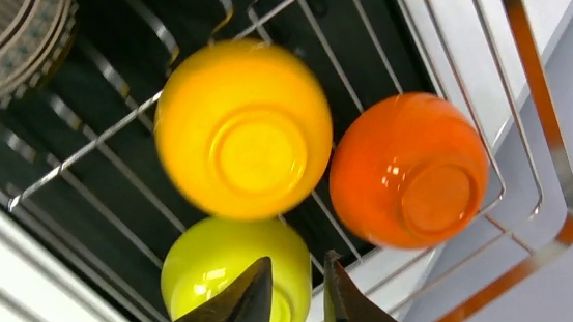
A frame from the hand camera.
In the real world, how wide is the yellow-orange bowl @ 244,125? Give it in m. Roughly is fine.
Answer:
0.10 m.
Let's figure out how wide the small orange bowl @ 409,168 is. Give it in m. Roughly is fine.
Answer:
0.10 m.
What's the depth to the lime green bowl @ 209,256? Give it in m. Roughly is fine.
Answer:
0.26 m.
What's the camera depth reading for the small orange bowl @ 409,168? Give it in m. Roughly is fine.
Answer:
0.25 m.
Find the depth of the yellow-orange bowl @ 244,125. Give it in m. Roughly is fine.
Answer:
0.21 m.
